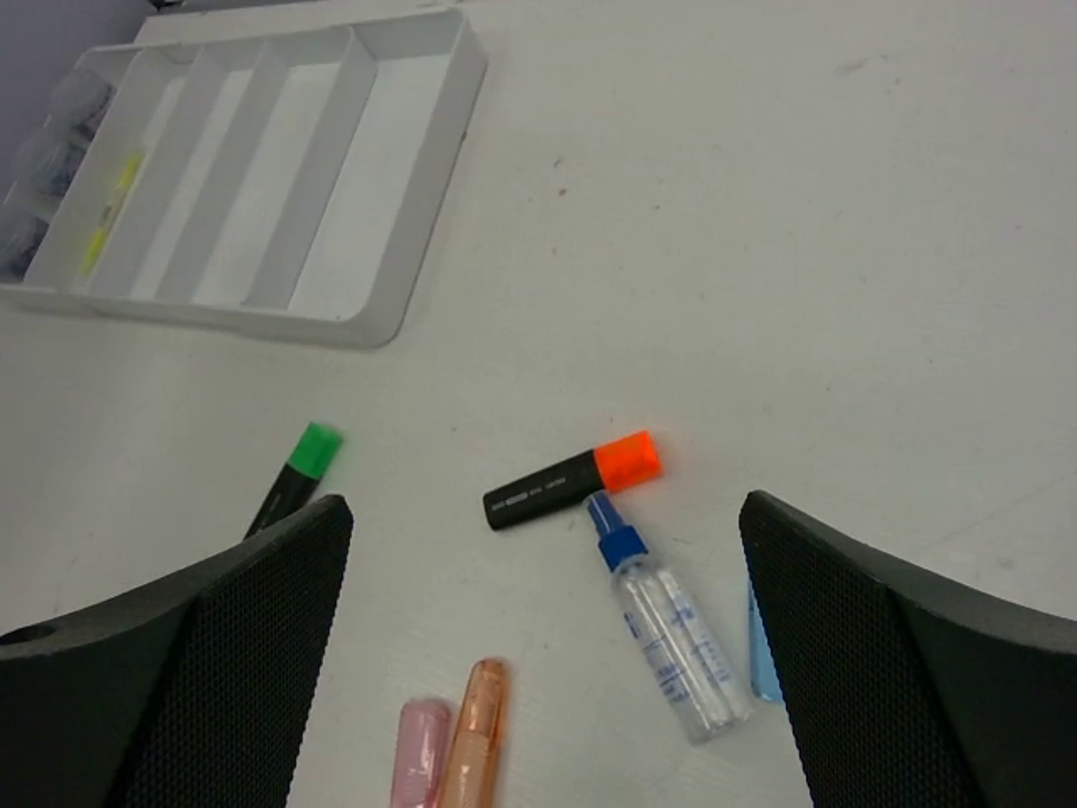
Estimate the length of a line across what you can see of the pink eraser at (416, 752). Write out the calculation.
Physical span ~ 2.8 cm
Edges: (395, 750), (445, 756)
Span in the image = sqrt((445 - 395)**2 + (756 - 750)**2) = 50 px
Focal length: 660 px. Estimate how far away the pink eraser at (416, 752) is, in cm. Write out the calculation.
Depth = focal length * physical span / span in the image = 660 * 2.8 / 50 = 37.0 cm
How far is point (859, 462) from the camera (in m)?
0.341
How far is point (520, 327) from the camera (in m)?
0.435
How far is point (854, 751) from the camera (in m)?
0.096
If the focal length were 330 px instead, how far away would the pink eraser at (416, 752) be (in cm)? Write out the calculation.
Depth = focal length * physical span / span in the image = 330 * 2.8 / 50 = 18.5 cm
